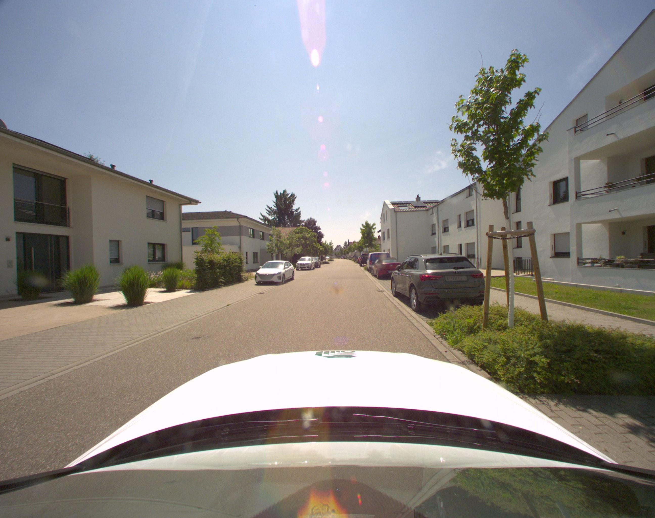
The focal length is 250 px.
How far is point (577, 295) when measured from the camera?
7857 millimetres

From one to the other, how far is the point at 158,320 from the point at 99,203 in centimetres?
958

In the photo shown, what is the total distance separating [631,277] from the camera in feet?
29.2

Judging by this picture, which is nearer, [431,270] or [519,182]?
[519,182]

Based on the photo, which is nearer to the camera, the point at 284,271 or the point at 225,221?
the point at 284,271

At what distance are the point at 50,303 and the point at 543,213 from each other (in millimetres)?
23085

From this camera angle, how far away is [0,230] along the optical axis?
9315mm

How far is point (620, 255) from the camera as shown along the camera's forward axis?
1070 centimetres

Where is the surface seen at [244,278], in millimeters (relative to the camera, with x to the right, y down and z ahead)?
(-6285, 1451, 17534)

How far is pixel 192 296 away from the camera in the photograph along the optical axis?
36.3 ft

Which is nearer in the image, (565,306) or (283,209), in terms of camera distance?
(565,306)

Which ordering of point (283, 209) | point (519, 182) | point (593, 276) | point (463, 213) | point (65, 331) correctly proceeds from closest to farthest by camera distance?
point (519, 182) → point (65, 331) → point (593, 276) → point (463, 213) → point (283, 209)

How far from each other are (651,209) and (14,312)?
20.7m

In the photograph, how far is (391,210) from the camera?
33065mm

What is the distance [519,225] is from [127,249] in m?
27.3

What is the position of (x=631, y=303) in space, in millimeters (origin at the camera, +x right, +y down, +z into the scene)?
(7914, 1188, 6489)

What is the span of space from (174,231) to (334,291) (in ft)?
43.2

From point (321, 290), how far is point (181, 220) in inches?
515

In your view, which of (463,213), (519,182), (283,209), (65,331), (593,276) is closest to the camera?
(519,182)

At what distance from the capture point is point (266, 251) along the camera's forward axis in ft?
114

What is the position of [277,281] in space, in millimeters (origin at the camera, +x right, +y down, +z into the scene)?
(-3407, 1490, 15154)

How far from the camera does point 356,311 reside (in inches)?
282

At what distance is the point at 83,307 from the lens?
8302mm
